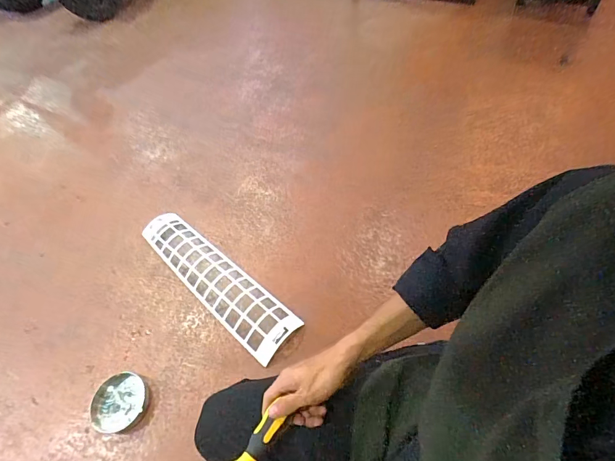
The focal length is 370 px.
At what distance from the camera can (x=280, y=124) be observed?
4.576 feet

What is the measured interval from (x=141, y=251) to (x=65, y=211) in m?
0.357

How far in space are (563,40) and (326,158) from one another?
995 mm

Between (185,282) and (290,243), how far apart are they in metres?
0.294

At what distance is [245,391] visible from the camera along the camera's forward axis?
619 mm

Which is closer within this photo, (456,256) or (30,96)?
(456,256)

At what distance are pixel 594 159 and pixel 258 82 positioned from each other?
1.139m

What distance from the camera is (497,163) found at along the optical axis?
1.080 m

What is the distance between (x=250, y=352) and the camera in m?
0.851

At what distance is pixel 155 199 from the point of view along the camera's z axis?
1.175m

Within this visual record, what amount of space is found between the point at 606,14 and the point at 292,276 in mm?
1478

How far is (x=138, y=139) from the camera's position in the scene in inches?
52.32

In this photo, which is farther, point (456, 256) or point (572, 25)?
point (572, 25)

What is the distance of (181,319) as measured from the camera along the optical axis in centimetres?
92.3

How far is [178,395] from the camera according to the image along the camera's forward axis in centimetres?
81.8

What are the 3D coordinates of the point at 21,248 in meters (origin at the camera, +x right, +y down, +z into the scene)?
(-0.854, 0.052, 1.105)

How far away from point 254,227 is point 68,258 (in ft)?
1.831

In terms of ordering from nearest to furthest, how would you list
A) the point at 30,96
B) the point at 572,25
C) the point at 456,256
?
the point at 456,256
the point at 572,25
the point at 30,96

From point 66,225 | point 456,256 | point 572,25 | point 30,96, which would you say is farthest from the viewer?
point 30,96

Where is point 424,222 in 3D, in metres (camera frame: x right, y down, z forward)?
(0.320, -0.021, 1.014)

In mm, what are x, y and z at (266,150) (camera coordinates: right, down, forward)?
(-138, -268, 1238)

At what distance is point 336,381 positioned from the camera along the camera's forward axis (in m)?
0.461

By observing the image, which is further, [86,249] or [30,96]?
[30,96]
